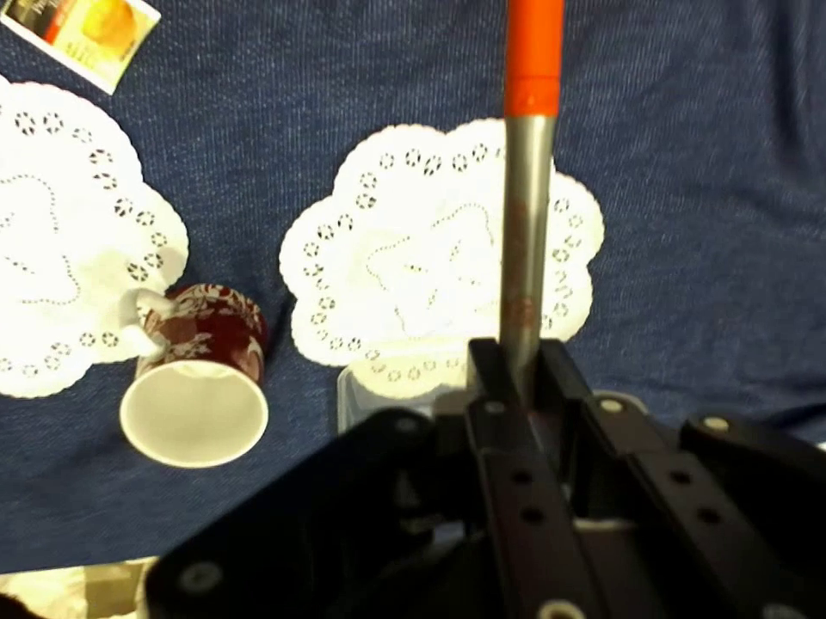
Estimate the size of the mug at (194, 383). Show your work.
Physical size ≈ 12.6 cm
Edge pixels: (194, 285), (194, 467)
Size in the image = 467 - 285 = 182 px
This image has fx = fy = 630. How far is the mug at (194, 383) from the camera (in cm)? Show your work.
Depth = focal length · physical size / size in the image = 630 · 12.6 / 182 = 43.6 cm
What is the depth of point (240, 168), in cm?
41.1
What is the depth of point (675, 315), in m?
0.556
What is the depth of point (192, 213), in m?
0.422
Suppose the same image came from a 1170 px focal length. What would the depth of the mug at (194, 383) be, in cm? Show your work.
Depth = focal length · physical size / size in the image = 1170 · 12.6 / 182 = 81.0 cm
